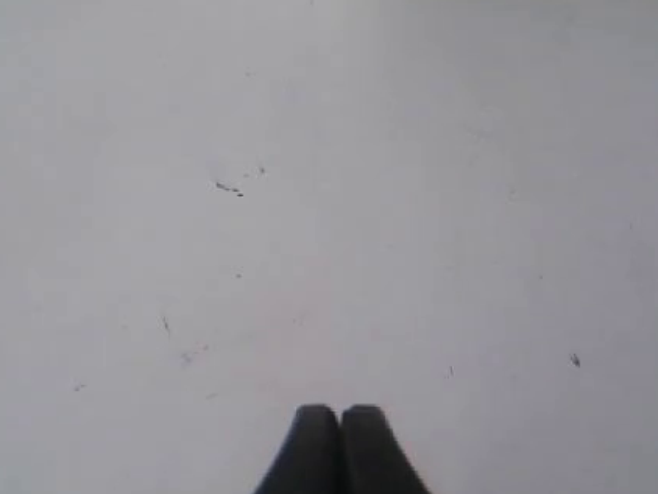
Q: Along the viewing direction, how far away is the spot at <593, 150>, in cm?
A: 32.2
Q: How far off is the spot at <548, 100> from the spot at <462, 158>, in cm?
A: 5.6
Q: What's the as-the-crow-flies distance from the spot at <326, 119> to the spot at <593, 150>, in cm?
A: 11.5
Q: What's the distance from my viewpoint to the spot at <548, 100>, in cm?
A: 34.6
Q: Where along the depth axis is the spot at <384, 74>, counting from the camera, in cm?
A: 36.5
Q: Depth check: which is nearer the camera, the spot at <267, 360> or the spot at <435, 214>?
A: spot at <267, 360>
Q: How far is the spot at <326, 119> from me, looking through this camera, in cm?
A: 34.4
